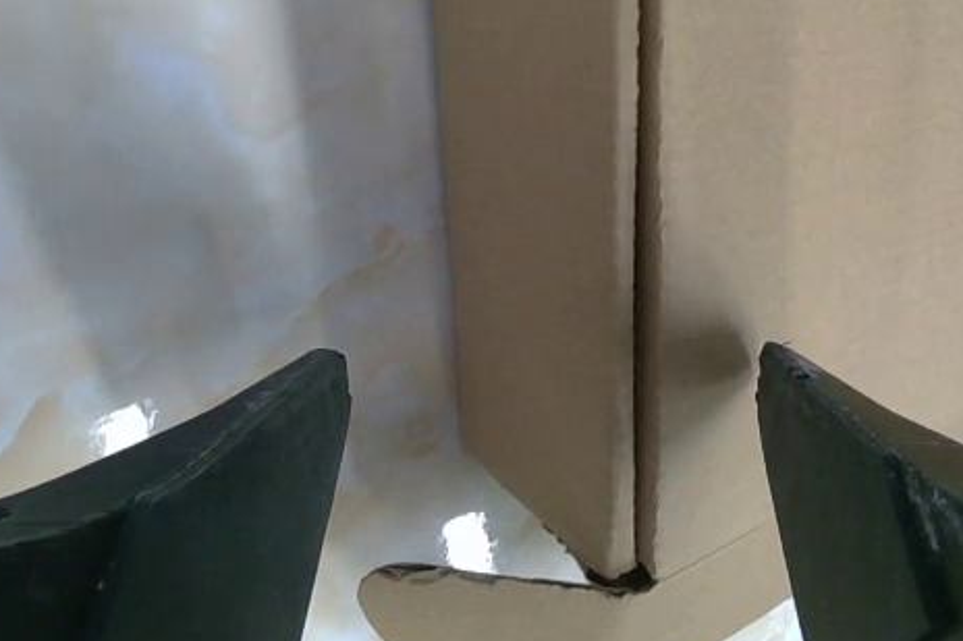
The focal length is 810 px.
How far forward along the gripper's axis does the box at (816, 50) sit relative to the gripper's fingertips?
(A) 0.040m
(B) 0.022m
(A) 0.040m
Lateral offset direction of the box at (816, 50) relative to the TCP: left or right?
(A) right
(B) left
(A) right
